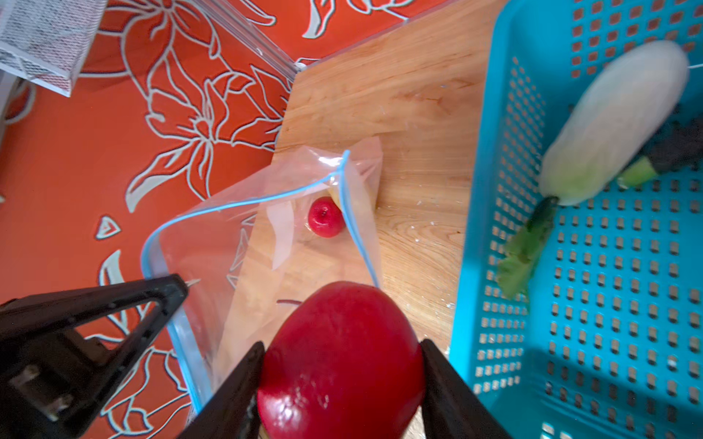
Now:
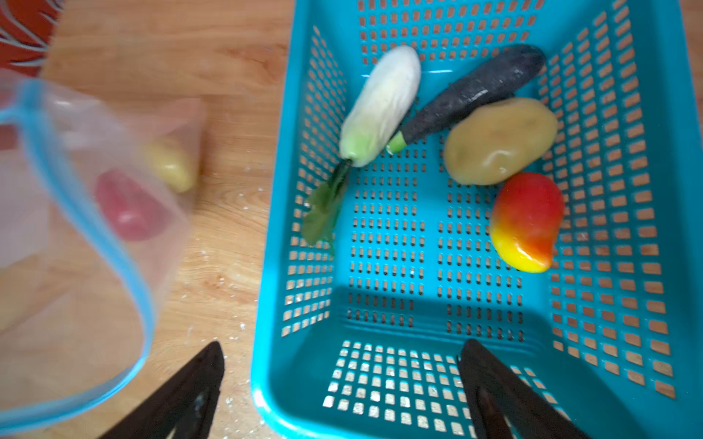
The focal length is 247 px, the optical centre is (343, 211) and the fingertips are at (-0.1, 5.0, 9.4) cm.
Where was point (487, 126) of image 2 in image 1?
out of view
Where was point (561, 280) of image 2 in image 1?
out of view
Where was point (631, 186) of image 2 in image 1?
out of view
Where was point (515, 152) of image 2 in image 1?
out of view
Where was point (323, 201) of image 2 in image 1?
[522, 249]
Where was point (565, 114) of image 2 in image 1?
out of view
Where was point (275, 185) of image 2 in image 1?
[469, 229]
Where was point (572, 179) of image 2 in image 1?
out of view
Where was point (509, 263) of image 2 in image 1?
out of view
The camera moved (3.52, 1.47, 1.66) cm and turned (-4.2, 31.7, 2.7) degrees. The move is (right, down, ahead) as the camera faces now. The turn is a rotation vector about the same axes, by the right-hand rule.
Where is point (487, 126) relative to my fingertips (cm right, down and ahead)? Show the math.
Same point in image 1: out of view, so can't triangulate
Estimated depth ≈ 21.5 cm
Right of the camera ≈ 12.6 cm
Down from the camera ≈ -6.9 cm
Offset = (right, down, depth) - fingertips = (12.6, -6.9, 21.5) - (-0.1, 5.0, 9.4) = (12.7, -11.9, 12.1) cm
Would closing now pinch that exact spot? no
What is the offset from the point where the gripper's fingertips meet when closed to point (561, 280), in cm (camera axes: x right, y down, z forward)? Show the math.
Same point in image 1: out of view, so can't triangulate
Estimated depth ≈ 21.1 cm
Right of the camera ≈ 18.7 cm
Down from the camera ≈ 5.6 cm
Offset = (right, down, depth) - fingertips = (18.7, 5.6, 21.1) - (-0.1, 5.0, 9.4) = (18.8, 0.6, 11.7) cm
Would closing now pinch that exact spot? no
